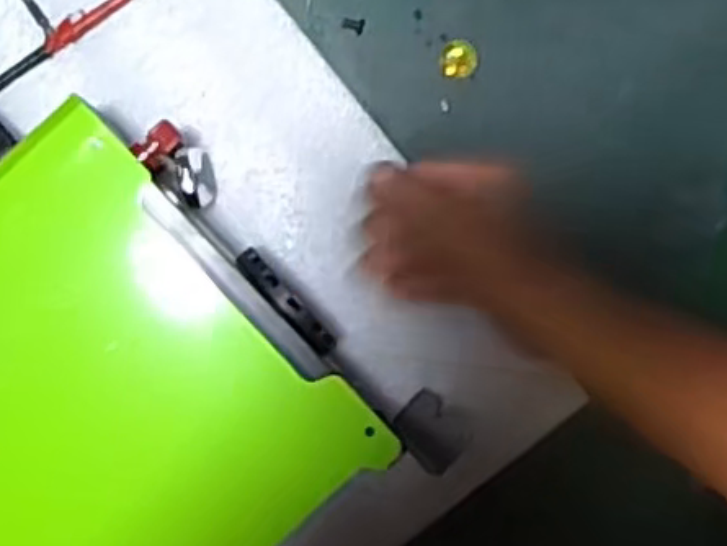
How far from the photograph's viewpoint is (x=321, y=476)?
518 mm

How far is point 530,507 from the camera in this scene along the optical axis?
0.939 metres

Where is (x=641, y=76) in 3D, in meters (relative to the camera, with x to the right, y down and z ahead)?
(0.173, -0.128, 0.691)

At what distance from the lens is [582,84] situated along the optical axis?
688mm

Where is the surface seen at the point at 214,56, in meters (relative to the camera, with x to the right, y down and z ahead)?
(-0.097, -0.138, 0.648)

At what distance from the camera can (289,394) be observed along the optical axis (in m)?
0.511

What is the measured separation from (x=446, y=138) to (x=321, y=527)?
26.1 cm

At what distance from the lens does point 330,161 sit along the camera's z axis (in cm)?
66.0

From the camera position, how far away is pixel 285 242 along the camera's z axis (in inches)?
26.12

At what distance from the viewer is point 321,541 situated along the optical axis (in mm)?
684

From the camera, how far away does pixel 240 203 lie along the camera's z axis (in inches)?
25.79

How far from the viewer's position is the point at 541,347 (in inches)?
21.16

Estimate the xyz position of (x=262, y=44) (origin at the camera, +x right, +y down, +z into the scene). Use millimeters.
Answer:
(-67, -145, 650)
